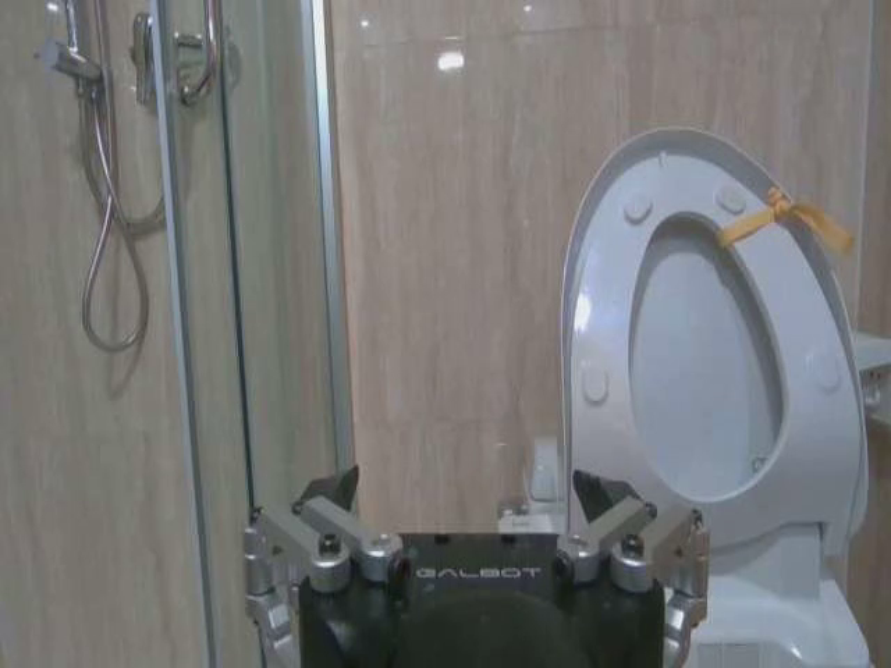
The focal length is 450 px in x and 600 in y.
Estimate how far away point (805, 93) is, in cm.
89.2
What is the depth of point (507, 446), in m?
0.96
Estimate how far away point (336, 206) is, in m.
0.95
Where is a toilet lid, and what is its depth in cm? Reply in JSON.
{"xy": [713, 386], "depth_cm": 65.7}
